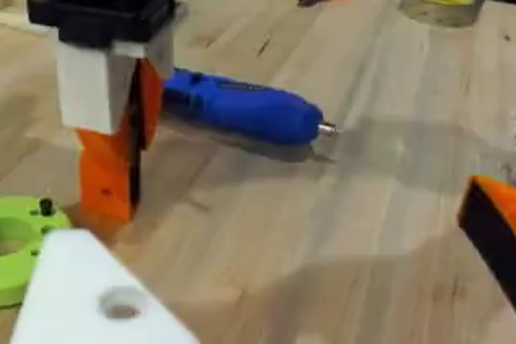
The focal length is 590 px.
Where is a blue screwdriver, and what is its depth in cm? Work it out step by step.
Pixel: (262, 112)
Opposite edges: (243, 134), (255, 87)
Span in the image = √((255 - 243)² + (134 - 87)²) = 49 px
True span ≈ 4.2 cm
Distance = focal length · true span / span in the image = 590 · 4.2 / 49 = 50.6 cm
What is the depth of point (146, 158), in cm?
49.7
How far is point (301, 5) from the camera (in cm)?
82.6
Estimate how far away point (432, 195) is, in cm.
47.3
